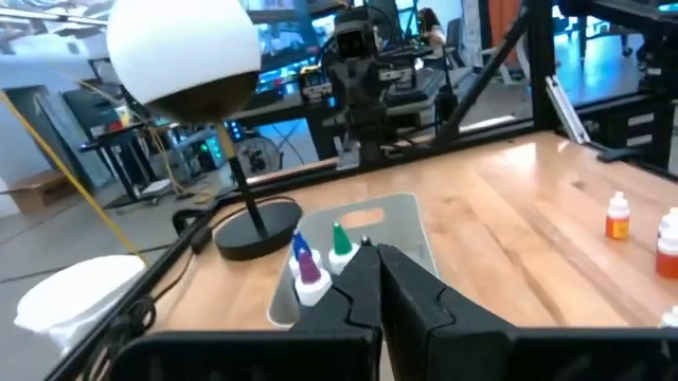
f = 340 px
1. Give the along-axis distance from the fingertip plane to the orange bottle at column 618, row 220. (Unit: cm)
Roughly 22.2 cm ahead of the tips.
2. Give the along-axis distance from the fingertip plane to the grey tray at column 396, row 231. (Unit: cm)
Roughly 28.1 cm ahead of the tips.
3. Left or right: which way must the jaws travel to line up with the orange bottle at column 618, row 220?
Right, I think.
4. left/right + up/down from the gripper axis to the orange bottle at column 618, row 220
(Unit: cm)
Shift 27.3 cm to the right and 8.9 cm down.
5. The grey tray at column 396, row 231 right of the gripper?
yes
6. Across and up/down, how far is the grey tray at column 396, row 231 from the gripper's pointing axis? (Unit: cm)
In the gripper's own frame, pointing the fingers straight at the grey tray at column 396, row 231 calls for a shift of 5.6 cm to the right and 13.0 cm down.
